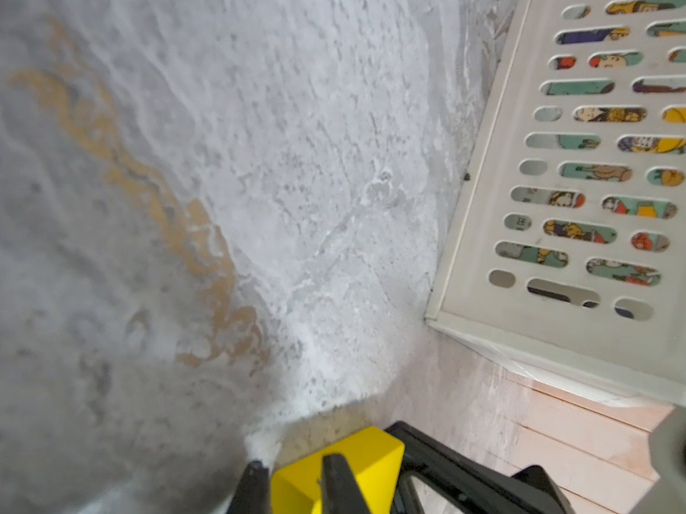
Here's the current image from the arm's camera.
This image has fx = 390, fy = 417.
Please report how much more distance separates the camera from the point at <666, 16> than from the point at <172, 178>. 0.111 metres.
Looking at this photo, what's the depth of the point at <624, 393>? 0.175 metres.
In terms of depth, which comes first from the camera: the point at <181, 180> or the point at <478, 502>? The point at <181, 180>.
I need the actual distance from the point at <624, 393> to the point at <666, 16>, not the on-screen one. 0.145 metres.
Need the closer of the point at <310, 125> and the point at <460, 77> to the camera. The point at <310, 125>.
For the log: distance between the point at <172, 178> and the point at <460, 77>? 0.138 metres.
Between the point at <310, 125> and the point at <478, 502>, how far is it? 0.139 metres.
